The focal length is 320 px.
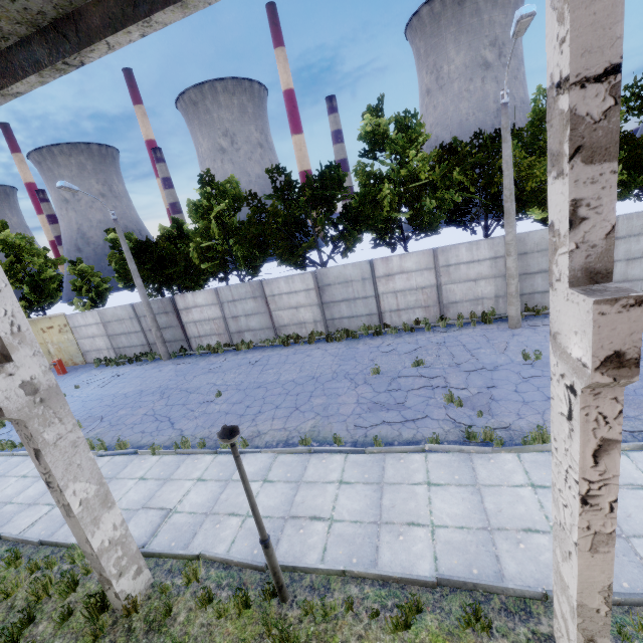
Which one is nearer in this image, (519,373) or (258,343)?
(519,373)

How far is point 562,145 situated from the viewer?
2.43m

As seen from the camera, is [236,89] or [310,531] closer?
[310,531]

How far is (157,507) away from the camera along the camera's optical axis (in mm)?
7996

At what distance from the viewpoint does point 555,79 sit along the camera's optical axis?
2408mm

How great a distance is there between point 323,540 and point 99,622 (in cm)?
398

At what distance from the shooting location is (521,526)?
5742 millimetres

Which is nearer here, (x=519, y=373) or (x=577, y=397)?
(x=577, y=397)

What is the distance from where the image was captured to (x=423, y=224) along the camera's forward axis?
1839 centimetres

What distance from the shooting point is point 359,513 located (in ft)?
22.0

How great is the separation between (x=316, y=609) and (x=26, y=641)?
206 inches

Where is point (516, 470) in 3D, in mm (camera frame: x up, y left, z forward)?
(-3199, -4191, 6895)

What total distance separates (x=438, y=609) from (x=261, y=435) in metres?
6.46

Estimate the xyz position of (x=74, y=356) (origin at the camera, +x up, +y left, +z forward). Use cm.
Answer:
(-250, 1778, 2317)

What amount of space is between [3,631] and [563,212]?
10018 millimetres

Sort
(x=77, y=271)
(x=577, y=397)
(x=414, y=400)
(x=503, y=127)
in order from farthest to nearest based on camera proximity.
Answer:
(x=77, y=271) → (x=503, y=127) → (x=414, y=400) → (x=577, y=397)

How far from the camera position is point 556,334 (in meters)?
2.99

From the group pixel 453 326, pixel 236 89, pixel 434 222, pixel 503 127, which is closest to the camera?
pixel 503 127

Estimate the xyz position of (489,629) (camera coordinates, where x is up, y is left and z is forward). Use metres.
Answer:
(-4.30, -2.35, 4.49)

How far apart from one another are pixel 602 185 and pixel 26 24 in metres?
5.03

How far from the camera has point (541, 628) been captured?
4.39 m

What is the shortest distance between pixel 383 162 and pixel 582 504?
1743 cm

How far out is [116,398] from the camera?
15688mm
